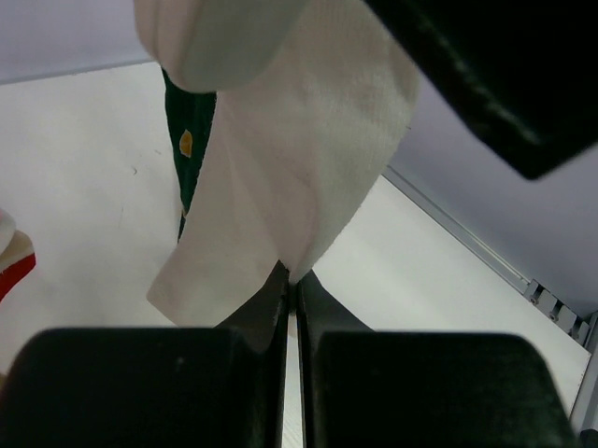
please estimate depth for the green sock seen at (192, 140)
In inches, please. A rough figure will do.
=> Approx. 7 in.
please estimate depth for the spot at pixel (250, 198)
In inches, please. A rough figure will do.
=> Approx. 6 in.
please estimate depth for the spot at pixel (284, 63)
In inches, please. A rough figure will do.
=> Approx. 4 in.
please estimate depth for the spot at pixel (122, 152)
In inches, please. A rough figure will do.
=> Approx. 17 in.
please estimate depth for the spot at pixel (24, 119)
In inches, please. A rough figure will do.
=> Approx. 17 in.
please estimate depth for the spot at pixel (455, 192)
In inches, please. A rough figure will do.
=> Approx. 23 in.
